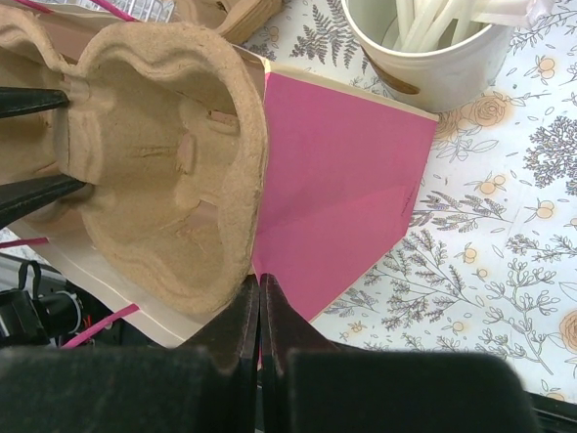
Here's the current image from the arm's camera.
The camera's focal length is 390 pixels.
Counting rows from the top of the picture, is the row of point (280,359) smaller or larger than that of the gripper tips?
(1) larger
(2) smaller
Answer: (1)
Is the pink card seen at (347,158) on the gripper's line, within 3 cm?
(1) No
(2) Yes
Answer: (1)
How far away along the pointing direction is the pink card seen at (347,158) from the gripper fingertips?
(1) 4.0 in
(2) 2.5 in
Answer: (2)
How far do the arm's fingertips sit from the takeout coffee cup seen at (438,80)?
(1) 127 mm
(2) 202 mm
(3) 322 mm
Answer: (2)
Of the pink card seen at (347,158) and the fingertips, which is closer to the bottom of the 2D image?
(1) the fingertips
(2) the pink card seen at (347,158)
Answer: (1)
